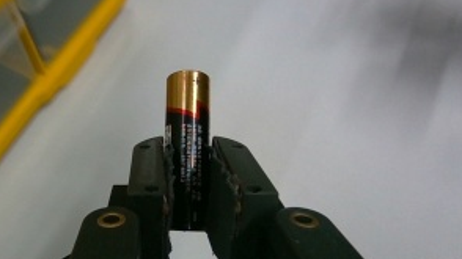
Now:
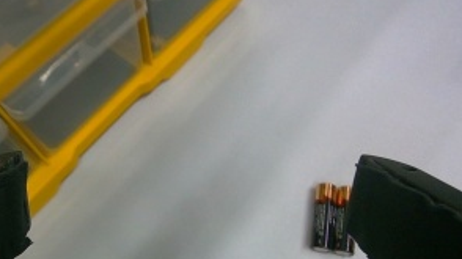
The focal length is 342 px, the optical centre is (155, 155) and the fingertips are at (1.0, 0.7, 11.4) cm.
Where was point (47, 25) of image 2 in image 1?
out of view
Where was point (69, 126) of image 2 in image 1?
out of view
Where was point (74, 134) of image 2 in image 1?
out of view
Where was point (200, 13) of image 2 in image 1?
[86, 18]
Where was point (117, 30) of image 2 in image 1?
out of view
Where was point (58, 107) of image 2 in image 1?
out of view
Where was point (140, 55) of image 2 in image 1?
[31, 66]
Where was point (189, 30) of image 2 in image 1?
[77, 36]
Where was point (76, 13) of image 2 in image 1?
out of view
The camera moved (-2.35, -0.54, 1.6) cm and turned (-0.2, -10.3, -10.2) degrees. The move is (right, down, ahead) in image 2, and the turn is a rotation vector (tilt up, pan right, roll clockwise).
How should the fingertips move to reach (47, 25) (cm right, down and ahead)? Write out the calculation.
Match in image 1: out of view, so can't triangulate
Estimated depth ≈ 19.0 cm
Right of the camera = (x - centre x) × depth / focal length = (47 - 155) × 19.0 / 342 = -6.0 cm
Down from the camera = (y - centre y) × depth / focal length = (25 - 155) × 19.0 / 342 = -7.2 cm
From the fingertips = (right, down, depth) - fingertips = (-6.0, -7.2, 19.0) - (1.0, 0.7, 11.4) = (-7.0, -7.9, 7.6) cm
Between the fingers? no
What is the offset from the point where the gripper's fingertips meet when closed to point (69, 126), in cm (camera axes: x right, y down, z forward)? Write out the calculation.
Match in image 1: out of view, so can't triangulate
Estimated depth ≈ 25.9 cm
Right of the camera = (x - centre x) × depth / focal length = (69 - 155) × 25.9 / 342 = -6.5 cm
Down from the camera = (y - centre y) × depth / focal length = (126 - 155) × 25.9 / 342 = -2.2 cm
From the fingertips = (right, down, depth) - fingertips = (-6.5, -2.2, 25.9) - (1.0, 0.7, 11.4) = (-7.5, -2.9, 14.5) cm
Between the fingers? no
